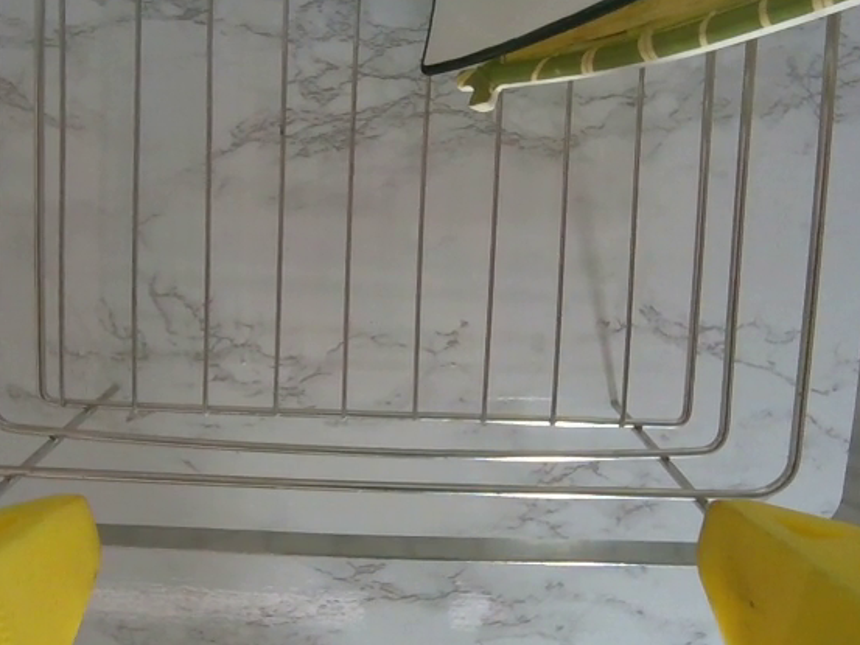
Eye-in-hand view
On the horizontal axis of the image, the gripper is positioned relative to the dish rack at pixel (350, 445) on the right.
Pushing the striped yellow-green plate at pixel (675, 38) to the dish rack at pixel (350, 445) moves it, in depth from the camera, farther
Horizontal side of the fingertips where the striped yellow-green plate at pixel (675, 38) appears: right
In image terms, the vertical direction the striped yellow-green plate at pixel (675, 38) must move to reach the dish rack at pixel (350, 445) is down.
